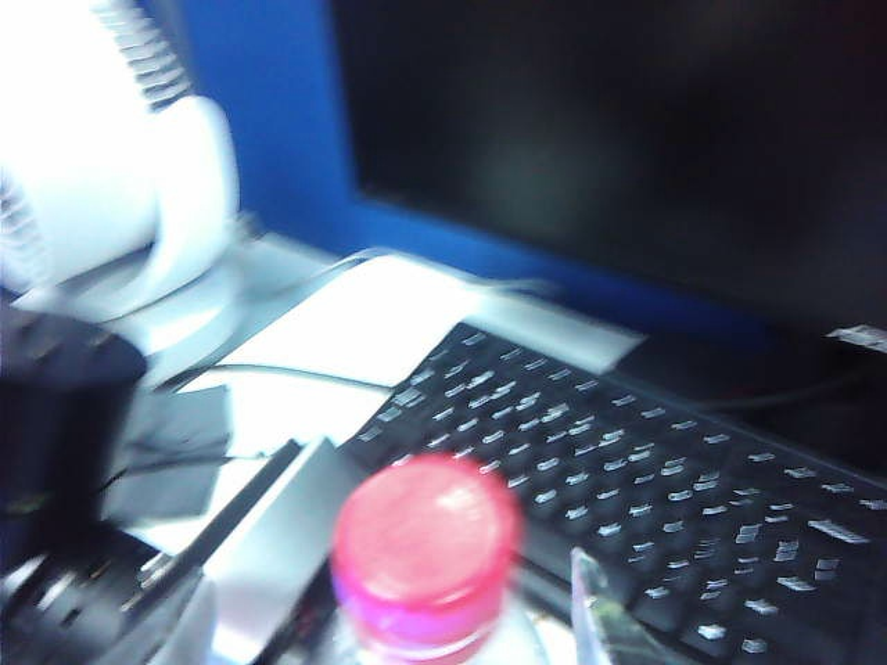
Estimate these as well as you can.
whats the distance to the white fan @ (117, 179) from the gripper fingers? 441 millimetres
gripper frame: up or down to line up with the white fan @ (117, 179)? down
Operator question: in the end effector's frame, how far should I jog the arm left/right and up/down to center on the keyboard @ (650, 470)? 119 millimetres right; 177 millimetres down
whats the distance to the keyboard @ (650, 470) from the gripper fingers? 299 millimetres
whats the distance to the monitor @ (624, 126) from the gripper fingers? 251 millimetres
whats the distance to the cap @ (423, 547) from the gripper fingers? 27 millimetres
